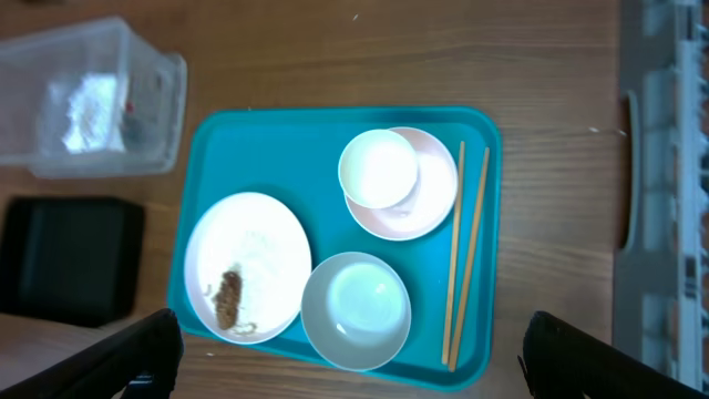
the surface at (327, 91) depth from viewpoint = 0.480 metres.
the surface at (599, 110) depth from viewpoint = 0.370 metres.
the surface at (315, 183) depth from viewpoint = 0.463 metres.
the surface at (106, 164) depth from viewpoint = 0.569 metres.
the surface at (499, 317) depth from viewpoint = 0.371 metres.
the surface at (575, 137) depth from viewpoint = 0.374 metres.
